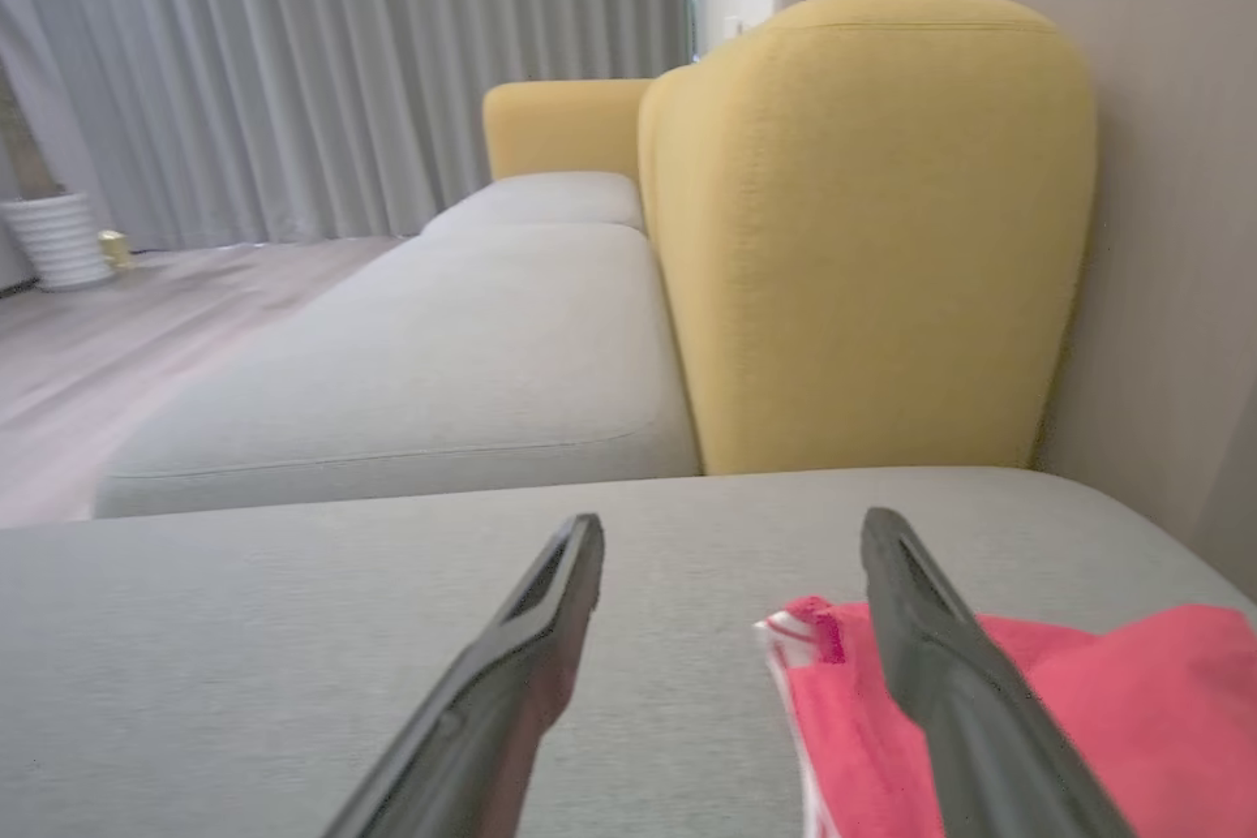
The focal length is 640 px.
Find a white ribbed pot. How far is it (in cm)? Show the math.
Pixel: (52, 224)
Edge pixels: (25, 252), (93, 228)
Span in pixels = sqrt((93 - 25)^2 + (252 - 228)^2) = 72 px
True span: about 28.2 cm
Depth = focal length * true span / span in pixels = 640 * 28.2 / 72 = 250.7 cm
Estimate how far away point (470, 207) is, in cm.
178.7
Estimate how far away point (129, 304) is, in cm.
237.4
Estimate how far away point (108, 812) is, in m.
0.23
